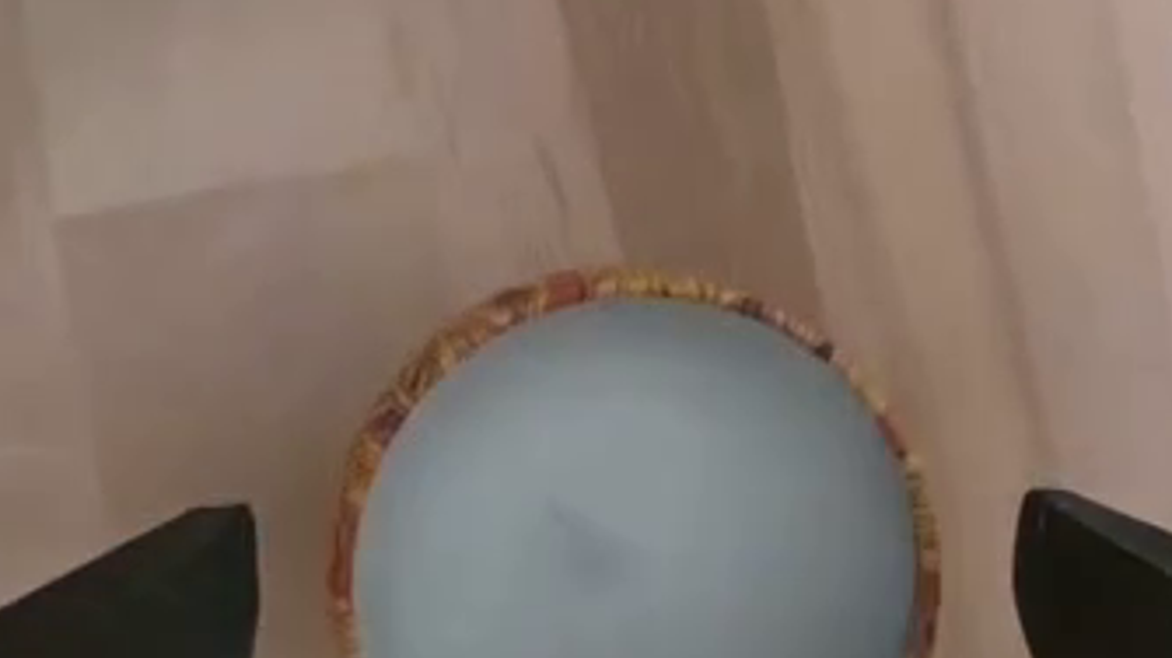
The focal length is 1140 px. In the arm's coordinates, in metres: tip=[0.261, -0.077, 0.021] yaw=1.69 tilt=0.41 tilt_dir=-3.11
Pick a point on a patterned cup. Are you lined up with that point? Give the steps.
Patterned cup: pixel (627, 579)
Where the gripper would land: (643, 537)
Offset right in the image ~ -0.001 m
Offset up in the image ~ -0.004 m
Image right, in the arm's axes = (cos(yaw), sin(yaw)) = (cos(1.69), sin(1.69)) = (-0.119, 0.993)
Image up, in the arm's axes = (-sin(yaw), cos(yaw)) = (-0.993, -0.119)
Move = offset right * image right + offset up * image up = -0.001 * (-0.119, 0.993) + (-0.004) * (-0.993, -0.119) = (0.004, -0.001) m
Target = tip + move = (0.261, -0.077) + (0.004, -0.001) = (0.265, -0.078) m
Length of the move = sqrt(0.004**2 + (-0.001)**2) = 0.004 m
Lined up (within 0.02 m)? 0.004 < 0.02, so yes
